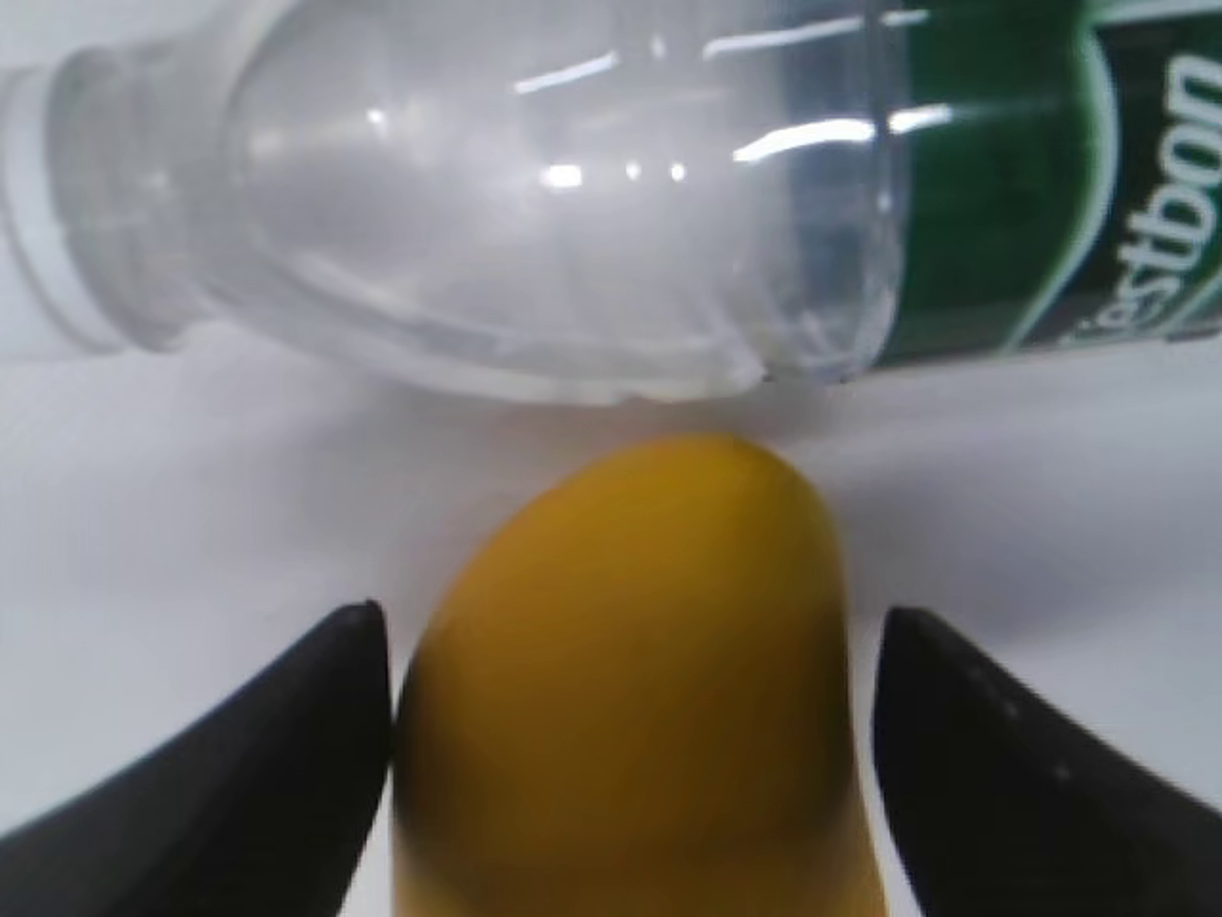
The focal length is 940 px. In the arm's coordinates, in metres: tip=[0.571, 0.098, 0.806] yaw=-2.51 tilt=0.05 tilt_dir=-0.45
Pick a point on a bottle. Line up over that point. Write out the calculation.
Bottle: pixel (596, 201)
Where the gripper would land: (632, 704)
Error right in the image ≈ -0.004 m
Error up in the image ≈ 0.065 m
Image right, in the arm's axes = (cos(yaw), sin(yaw)) = (cos(-2.51), sin(-2.51)) = (-0.807, -0.590)
Image up, in the arm's axes = (-sin(yaw), cos(yaw)) = (0.590, -0.807)
Move = error right × image right + error up × image up = -0.004 × (-0.807, -0.590) + 0.065 × (0.590, -0.807) = (0.042, -0.050) m
New position = tip + move = (0.571, 0.098) + (0.042, -0.050) = (0.613, 0.048) m
Length of the move = √(0.042² + (-0.050)²) = 0.065 m
Already lined up (within 0.02 m)? 0.065 ≥ 0.02, so no
